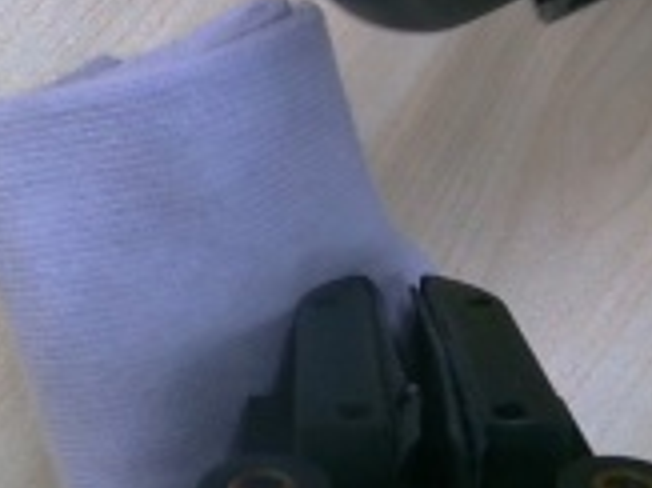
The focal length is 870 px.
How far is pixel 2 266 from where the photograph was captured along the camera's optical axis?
80 millimetres

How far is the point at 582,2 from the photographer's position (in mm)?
73

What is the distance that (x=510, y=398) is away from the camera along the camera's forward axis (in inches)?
2.91

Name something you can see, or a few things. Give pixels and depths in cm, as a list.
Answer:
- cloth [150,242]: 8.0 cm

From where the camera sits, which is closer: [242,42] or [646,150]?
[242,42]

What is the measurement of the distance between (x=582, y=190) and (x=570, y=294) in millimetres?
18

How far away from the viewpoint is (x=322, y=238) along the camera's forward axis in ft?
0.298

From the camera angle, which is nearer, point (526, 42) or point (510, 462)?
point (510, 462)

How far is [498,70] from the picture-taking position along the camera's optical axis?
14.7 centimetres

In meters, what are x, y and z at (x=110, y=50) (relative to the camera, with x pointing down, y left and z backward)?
(-0.027, 0.031, -0.124)

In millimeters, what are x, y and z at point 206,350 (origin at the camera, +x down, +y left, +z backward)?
(10, 12, -84)

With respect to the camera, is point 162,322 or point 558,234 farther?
point 558,234

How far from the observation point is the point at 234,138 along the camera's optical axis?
0.267ft

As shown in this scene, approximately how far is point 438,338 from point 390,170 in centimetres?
5.4

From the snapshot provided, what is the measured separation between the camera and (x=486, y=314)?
0.299ft

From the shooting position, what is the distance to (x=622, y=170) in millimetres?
153

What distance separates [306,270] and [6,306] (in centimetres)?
3.0

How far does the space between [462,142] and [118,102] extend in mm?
77
